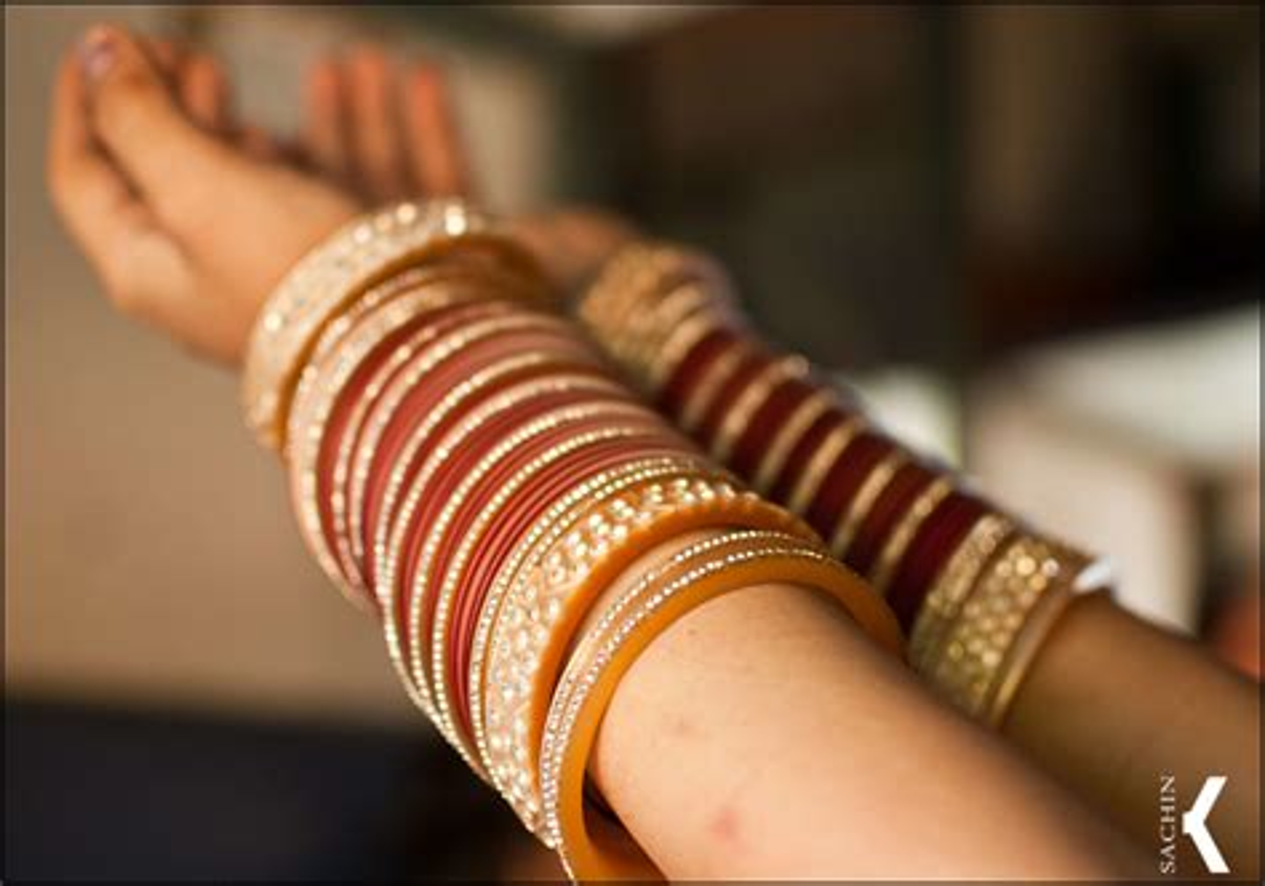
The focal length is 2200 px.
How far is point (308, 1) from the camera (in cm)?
62.1
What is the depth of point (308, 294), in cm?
45.4
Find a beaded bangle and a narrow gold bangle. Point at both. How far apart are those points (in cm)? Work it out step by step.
Beaded bangle: at (628, 644), depth ≈ 37.0 cm
Narrow gold bangle: at (479, 527), depth ≈ 40.1 cm
Gap in the image plane ≈ 3.3 cm
Depth gap = 40.1 - 37.0 = 3.1 cm
Distance = sqrt(gap in the image plane^2 + depth gap^2) = sqrt(3.3^2 + 3.1^2) = 4.5 cm
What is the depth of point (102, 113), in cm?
51.3
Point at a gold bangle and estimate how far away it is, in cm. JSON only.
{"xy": [447, 519], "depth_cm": 40.7}
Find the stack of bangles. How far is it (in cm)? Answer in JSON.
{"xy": [841, 479], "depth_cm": 50.6}
